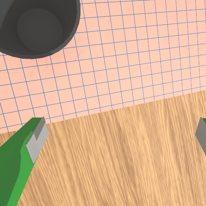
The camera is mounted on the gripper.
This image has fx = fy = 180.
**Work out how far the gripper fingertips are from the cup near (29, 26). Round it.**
19 cm.

